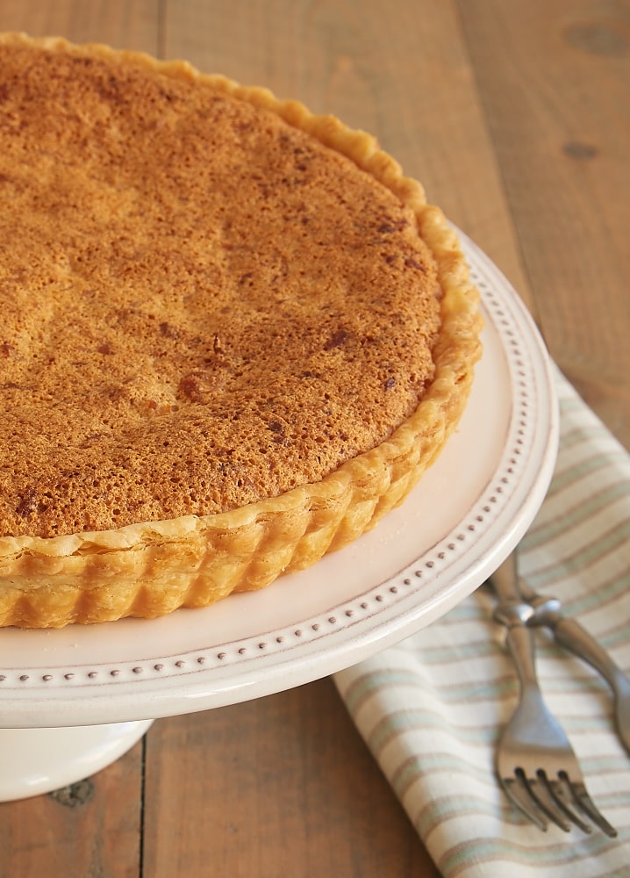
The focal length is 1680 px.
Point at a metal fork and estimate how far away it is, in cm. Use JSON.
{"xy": [536, 732], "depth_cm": 60.6}
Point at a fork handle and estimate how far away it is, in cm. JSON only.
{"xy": [522, 654], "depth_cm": 63.0}
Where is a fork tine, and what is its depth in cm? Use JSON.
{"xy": [590, 807], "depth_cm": 58.5}
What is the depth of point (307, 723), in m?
0.62
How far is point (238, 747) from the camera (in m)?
0.61
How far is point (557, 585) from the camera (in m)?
0.67
